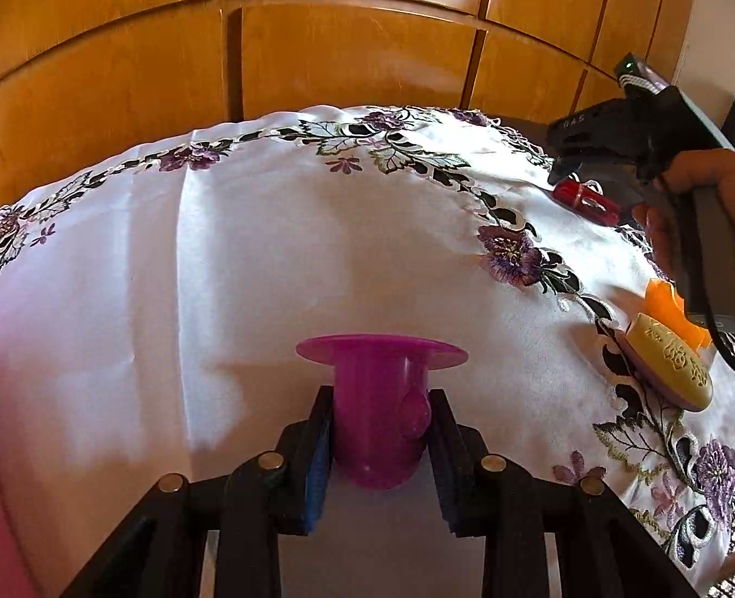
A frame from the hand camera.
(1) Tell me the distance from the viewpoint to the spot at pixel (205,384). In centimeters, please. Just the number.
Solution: 11.7
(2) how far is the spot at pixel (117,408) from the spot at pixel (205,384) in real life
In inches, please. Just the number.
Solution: 1.6
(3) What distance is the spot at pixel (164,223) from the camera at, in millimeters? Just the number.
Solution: 182
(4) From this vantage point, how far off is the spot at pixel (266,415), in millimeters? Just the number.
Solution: 113
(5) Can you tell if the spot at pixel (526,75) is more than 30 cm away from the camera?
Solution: yep
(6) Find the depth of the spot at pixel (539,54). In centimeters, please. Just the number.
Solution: 46.7
